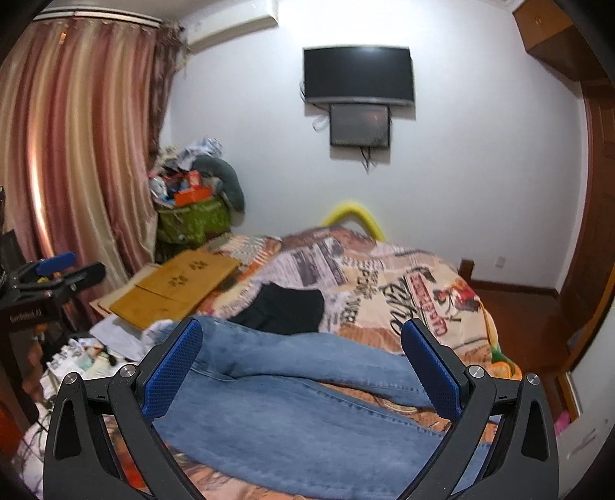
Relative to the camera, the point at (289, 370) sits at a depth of 37.9 cm.
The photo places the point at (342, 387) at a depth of 35.2 cm.
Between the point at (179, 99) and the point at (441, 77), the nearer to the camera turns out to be the point at (441, 77).
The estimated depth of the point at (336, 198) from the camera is 167.1 cm.
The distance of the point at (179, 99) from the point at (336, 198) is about 176.3 cm.
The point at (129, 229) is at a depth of 144.0 cm.
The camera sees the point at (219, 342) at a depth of 52.0 cm.
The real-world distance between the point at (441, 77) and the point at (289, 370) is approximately 183.2 cm.
